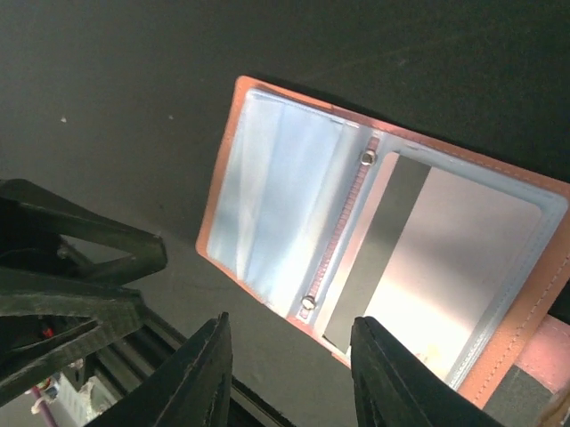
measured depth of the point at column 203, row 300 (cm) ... 22
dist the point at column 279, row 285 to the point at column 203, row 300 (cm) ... 7
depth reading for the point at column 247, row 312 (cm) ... 20
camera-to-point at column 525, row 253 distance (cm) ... 11
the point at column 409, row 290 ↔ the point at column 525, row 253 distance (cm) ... 4
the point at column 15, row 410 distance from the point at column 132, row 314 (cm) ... 49
